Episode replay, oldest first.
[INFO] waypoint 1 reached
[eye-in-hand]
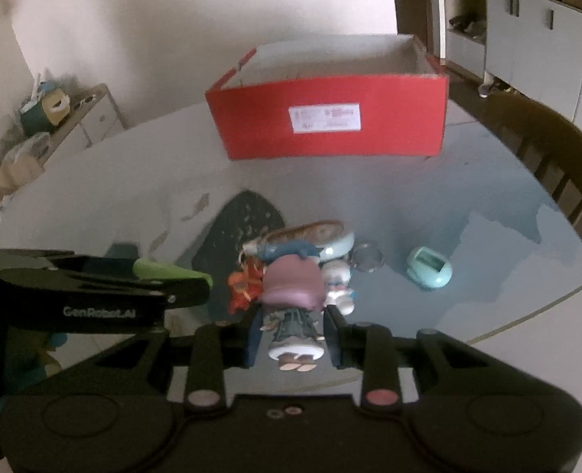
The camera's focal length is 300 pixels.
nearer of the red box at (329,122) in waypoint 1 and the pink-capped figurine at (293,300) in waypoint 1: The pink-capped figurine
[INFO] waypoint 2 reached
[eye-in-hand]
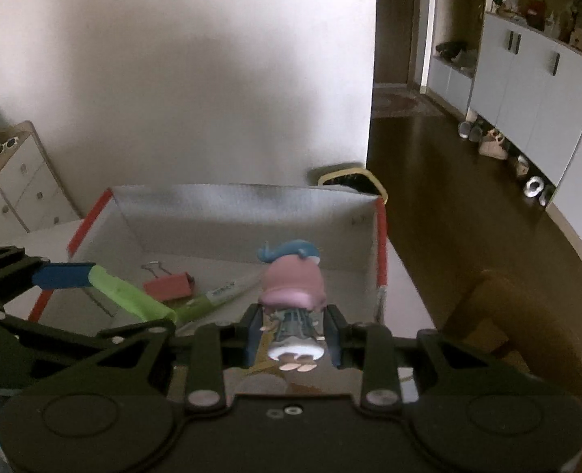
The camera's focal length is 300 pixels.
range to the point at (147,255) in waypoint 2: 0.341 meters
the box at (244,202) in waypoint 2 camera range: 0.262 meters
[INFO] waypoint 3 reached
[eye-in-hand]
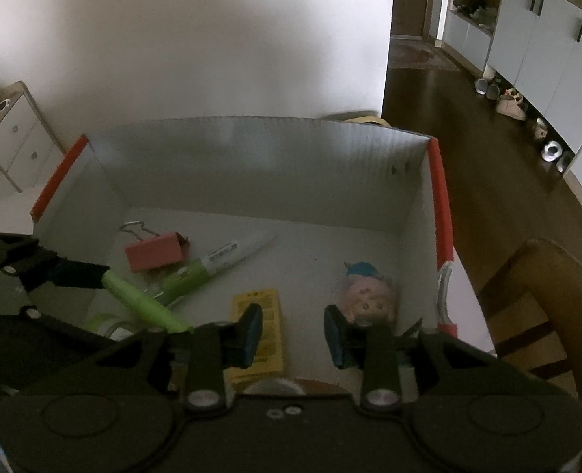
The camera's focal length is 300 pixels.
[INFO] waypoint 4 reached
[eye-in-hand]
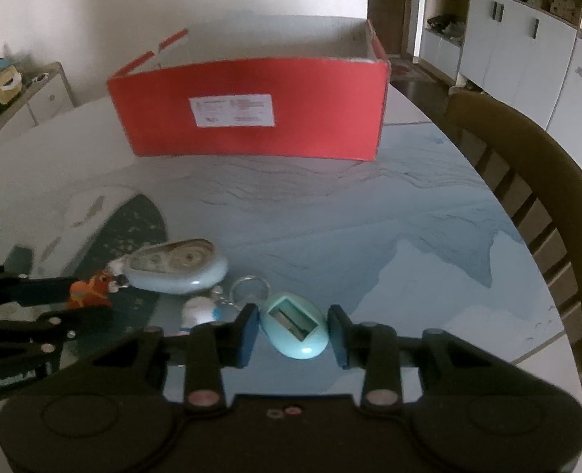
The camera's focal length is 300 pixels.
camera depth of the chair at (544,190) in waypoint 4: 0.280 meters
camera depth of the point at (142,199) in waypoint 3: 0.271 meters
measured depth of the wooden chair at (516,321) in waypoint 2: 0.254 meters
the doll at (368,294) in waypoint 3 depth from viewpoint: 0.189 meters
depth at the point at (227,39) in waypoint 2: 0.757 meters
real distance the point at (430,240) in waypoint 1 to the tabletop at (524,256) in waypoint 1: 0.095 meters
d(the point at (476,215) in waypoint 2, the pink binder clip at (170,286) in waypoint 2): 1.519 meters
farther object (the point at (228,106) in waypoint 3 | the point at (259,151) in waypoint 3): The point at (228,106) in waypoint 3
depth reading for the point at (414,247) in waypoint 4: 0.215 meters
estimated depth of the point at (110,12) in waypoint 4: 0.730 meters
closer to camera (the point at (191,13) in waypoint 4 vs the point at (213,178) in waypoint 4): The point at (213,178) in waypoint 4
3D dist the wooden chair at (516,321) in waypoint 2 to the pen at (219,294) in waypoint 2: 0.320 meters
